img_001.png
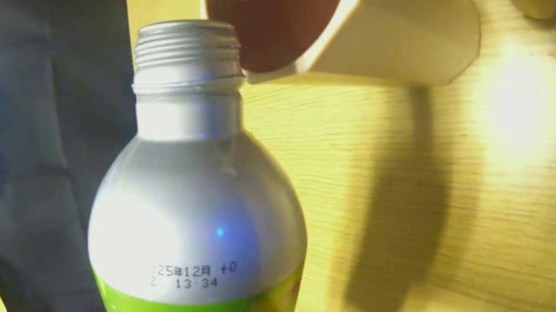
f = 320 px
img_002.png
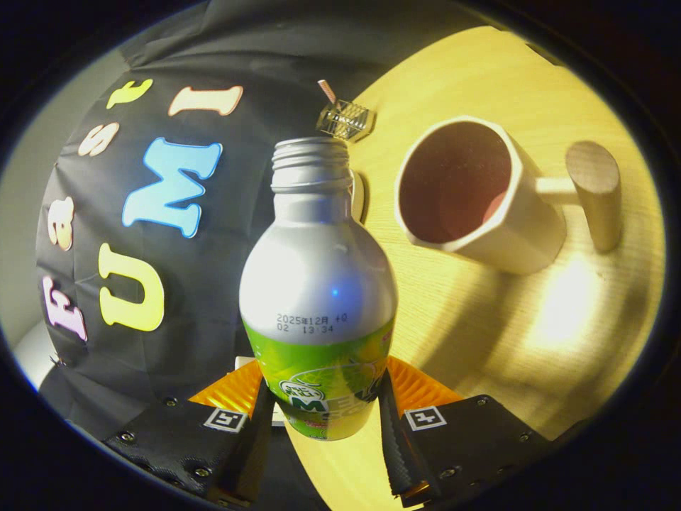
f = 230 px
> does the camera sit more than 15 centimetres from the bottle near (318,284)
no
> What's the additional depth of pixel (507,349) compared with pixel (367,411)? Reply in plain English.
Taking pixel (367,411) as the reference, pixel (507,349) is farther away by 3.2 centimetres.
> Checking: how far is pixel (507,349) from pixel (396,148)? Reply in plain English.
The vector from pixel (507,349) to pixel (396,148) has a length of 35.1 centimetres.
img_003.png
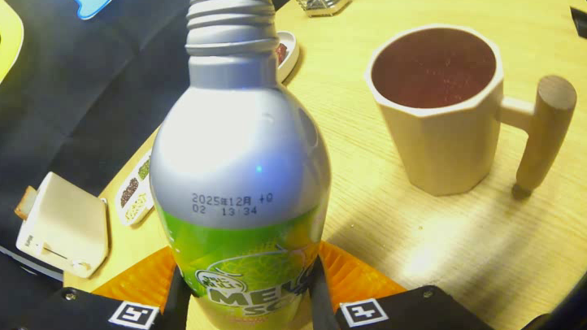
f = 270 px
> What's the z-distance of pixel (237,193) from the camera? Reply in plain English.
The distance from the camera to pixel (237,193) is 7.1 centimetres.
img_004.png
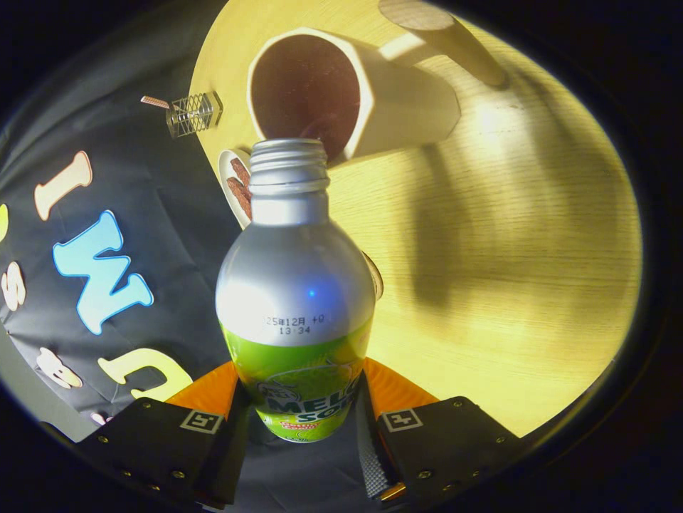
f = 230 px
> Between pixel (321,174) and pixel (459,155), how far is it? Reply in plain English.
The Euclidean distance from pixel (459,155) to pixel (321,174) measures 14.2 centimetres.
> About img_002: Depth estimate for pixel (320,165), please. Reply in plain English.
By my estimate, pixel (320,165) is 7.3 centimetres from the camera.
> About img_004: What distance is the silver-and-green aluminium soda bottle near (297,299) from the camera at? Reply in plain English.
Seen from the camera, the silver-and-green aluminium soda bottle near (297,299) lies at a depth of 7.0 centimetres.
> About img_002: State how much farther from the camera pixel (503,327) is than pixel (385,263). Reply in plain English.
Measured from the camera, pixel (503,327) sits behind pixel (385,263) by 6.7 centimetres.
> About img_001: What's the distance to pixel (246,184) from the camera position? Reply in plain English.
The distance between the camera and pixel (246,184) comes out to 7.7 centimetres.
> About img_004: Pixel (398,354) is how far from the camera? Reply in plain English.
Pixel (398,354) sits 39.7 centimetres from the camera.
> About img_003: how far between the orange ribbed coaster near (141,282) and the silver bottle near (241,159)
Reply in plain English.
From the orange ribbed coaster near (141,282) to the silver bottle near (241,159) it is 8.2 centimetres.
